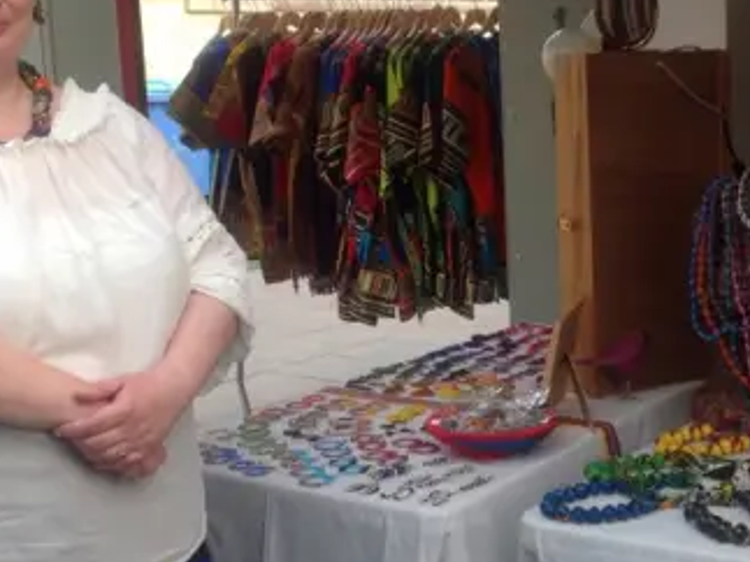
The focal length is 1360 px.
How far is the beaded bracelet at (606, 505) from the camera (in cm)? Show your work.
Edges: (540, 502), (659, 502)
Actual size ~ 16.3 cm
Size in the image = 659 - 540 = 119 px
Distance from the camera = focal length * actual size / size in the image = 1360 * 16.3 / 119 = 186.3 cm
